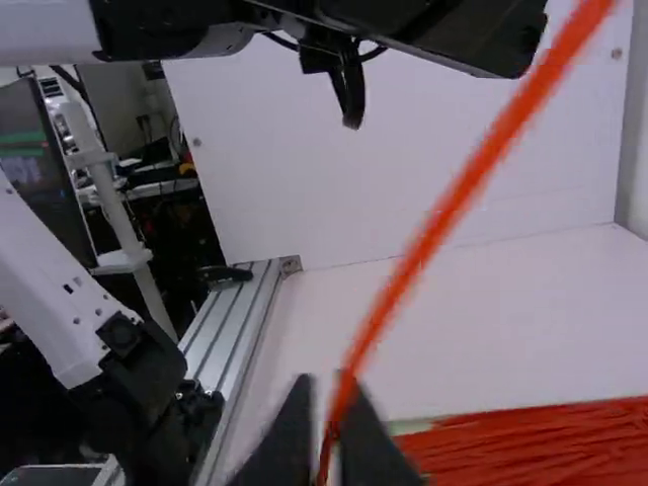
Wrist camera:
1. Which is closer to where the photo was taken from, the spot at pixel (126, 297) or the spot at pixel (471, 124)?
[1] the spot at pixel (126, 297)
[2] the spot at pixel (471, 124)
2
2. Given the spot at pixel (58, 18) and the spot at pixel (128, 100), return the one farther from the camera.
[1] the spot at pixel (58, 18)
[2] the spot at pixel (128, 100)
2
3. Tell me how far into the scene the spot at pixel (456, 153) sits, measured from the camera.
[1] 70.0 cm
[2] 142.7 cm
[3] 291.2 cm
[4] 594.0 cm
1
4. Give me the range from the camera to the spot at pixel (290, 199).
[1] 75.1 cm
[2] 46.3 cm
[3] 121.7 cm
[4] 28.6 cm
1
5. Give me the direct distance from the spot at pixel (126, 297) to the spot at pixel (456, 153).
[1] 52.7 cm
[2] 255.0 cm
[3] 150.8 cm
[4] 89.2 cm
4
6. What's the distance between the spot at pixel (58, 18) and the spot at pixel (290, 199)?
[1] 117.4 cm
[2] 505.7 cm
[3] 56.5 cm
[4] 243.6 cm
3
